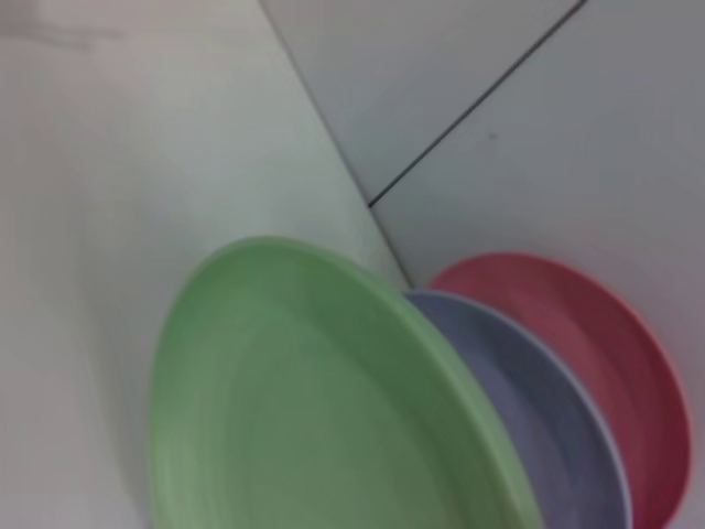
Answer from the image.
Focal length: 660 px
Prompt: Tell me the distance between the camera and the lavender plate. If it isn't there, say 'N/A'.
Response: It's about 33.2 centimeters away.

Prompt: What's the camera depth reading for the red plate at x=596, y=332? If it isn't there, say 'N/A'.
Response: Around 39.7 centimeters.

